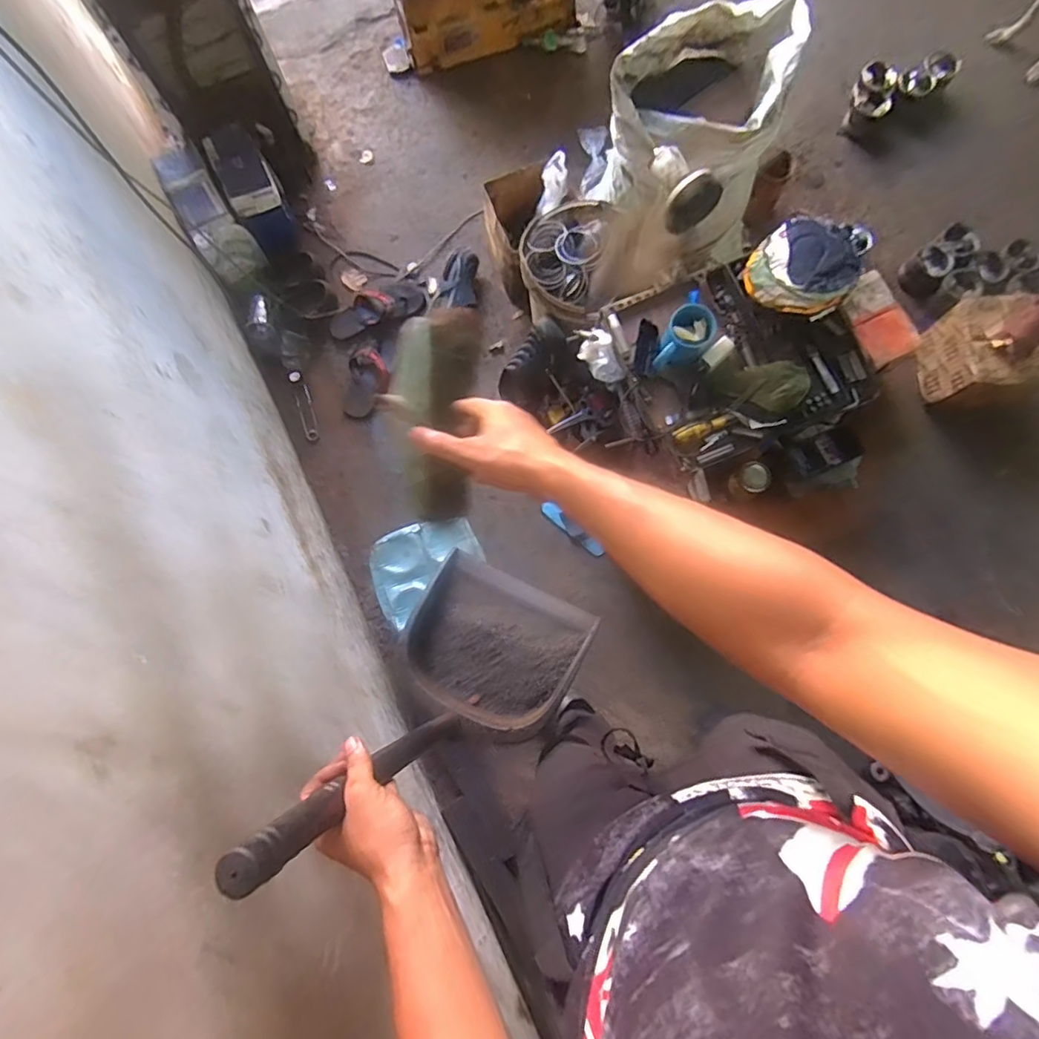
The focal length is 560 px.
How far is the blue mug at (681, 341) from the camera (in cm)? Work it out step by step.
Edge pixels: (697, 302), (661, 372)
Physical size ~ 14.8 cm
Apparent size = sqrt((697 - 661)**2 + (372 - 302)**2) = 79 px
Distance from the camera = focal length * physical size / apparent size = 560 * 14.8 / 79 = 104.9 cm
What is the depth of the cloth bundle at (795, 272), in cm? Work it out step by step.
Edge pixels: (742, 270), (863, 269)
Physical size ~ 22.1 cm
Apparent size = sqrt((863 - 742)**2 + (270 - 269)**2) = 121 px
Distance from the camera = focal length * physical size / apparent size = 560 * 22.1 / 121 = 102.3 cm
